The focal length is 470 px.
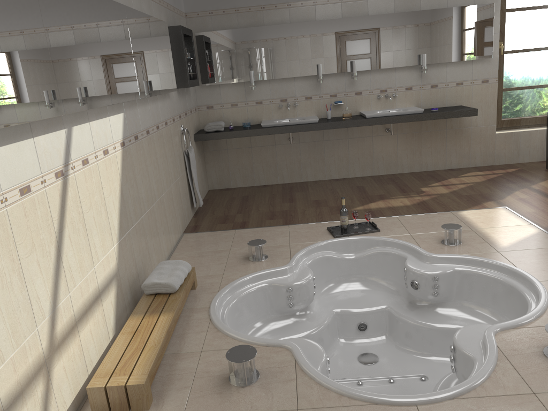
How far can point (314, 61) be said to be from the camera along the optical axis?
5579 mm

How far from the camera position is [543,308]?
2.60m

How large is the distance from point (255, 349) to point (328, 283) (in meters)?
1.70

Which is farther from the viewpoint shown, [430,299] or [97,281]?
[430,299]

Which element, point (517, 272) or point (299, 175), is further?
point (299, 175)

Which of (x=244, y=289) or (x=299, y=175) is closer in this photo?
(x=244, y=289)

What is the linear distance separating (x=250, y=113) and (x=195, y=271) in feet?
9.17

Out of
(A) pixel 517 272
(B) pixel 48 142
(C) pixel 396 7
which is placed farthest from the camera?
(C) pixel 396 7

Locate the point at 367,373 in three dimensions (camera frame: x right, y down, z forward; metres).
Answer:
(0.64, 1.15, 3.24)

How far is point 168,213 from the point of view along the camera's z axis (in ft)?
13.3

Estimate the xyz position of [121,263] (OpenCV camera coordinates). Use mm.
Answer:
(-922, 350, 2864)

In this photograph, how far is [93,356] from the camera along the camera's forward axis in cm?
238

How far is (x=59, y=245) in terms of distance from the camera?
7.02ft

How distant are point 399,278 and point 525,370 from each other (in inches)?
63.6

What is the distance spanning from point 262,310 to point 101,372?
1.41 metres

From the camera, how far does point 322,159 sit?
5980mm

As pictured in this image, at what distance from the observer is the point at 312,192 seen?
5.50 meters

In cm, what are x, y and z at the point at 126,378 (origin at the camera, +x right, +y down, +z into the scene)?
(-66, 78, 214)

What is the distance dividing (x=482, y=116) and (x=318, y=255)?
333cm

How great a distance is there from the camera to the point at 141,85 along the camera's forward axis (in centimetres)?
329

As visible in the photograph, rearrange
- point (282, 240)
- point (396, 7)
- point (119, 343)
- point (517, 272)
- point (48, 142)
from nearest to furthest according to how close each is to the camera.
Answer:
point (48, 142)
point (119, 343)
point (517, 272)
point (282, 240)
point (396, 7)

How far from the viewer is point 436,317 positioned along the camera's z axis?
3.38m

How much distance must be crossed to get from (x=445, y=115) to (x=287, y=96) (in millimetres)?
1848
